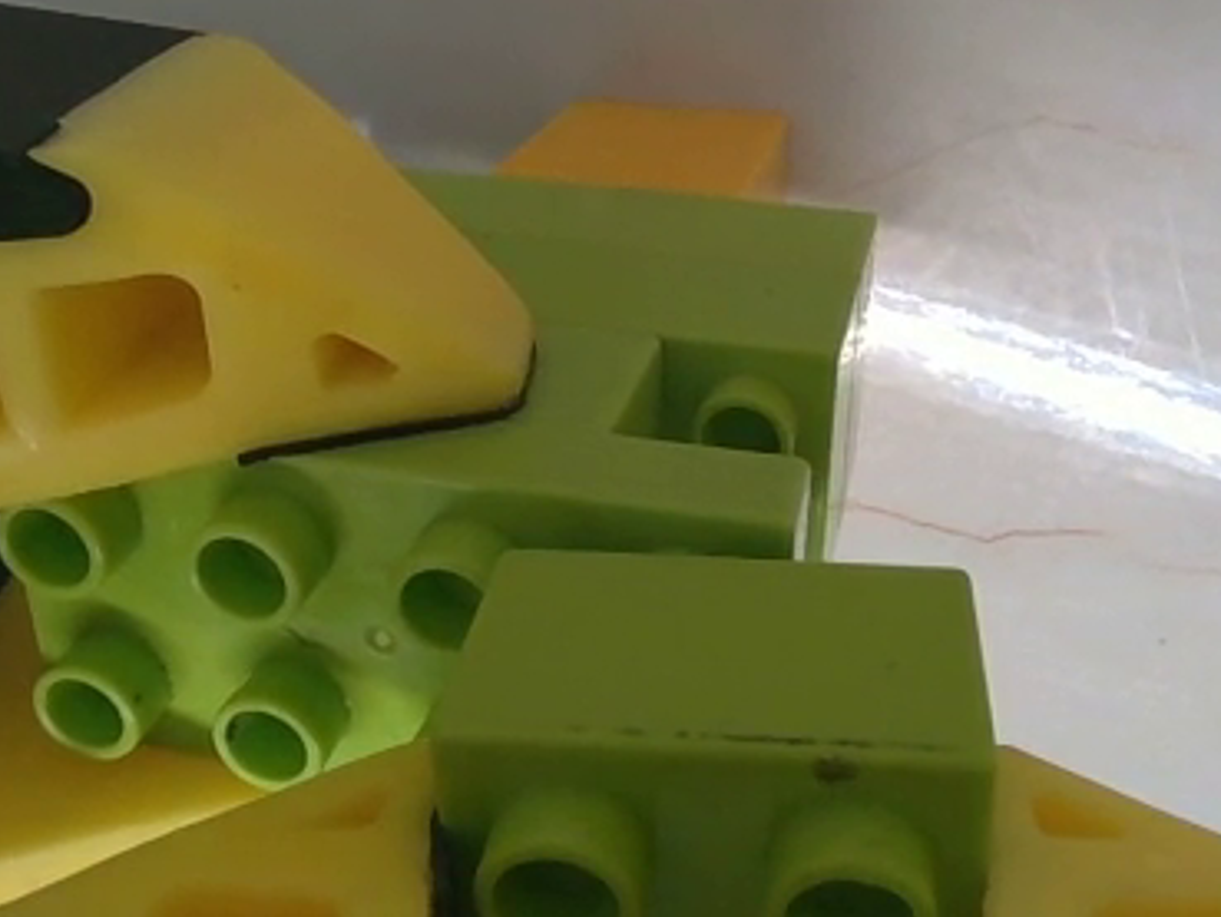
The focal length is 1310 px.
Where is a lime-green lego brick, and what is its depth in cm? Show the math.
Pixel: (670, 736)
Endpoints: (451, 847), (984, 847)
Size in pixels = 984 − 451 = 533 px
Physical size ≈ 3.0 cm
Depth = focal length × physical size / size in pixels = 1310 × 3.0 / 533 = 7.4 cm
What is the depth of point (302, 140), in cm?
10.2
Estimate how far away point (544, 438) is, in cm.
9.9
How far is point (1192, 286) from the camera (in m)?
0.18
